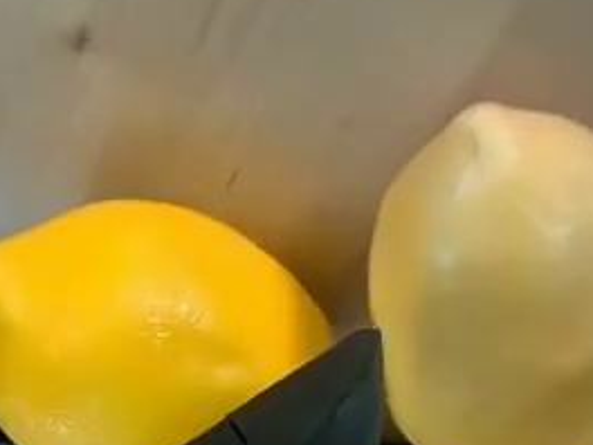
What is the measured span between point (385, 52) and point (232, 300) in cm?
5.6

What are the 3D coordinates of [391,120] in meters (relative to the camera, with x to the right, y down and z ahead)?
(0.020, -0.022, 0.153)

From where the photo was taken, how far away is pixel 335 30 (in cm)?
14.2

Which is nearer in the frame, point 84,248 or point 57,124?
point 84,248

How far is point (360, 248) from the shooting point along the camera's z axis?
17.0 centimetres

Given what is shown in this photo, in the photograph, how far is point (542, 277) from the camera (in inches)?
3.99

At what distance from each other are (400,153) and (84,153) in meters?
0.07

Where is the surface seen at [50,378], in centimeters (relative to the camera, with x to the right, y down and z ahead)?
(-4.0, 2.6, 13.2)

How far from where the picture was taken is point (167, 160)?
0.526 feet

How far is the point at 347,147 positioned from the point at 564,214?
0.06 meters

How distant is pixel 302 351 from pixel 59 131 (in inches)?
2.65

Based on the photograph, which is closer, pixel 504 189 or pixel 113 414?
pixel 504 189

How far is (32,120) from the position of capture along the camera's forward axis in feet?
0.52

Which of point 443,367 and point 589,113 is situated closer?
point 443,367

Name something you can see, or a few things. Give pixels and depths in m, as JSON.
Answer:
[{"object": "pale lemon", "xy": [515, 297], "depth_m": 0.103}]

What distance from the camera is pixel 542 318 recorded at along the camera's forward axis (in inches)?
4.03

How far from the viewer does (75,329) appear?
0.13 meters

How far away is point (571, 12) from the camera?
0.14 metres
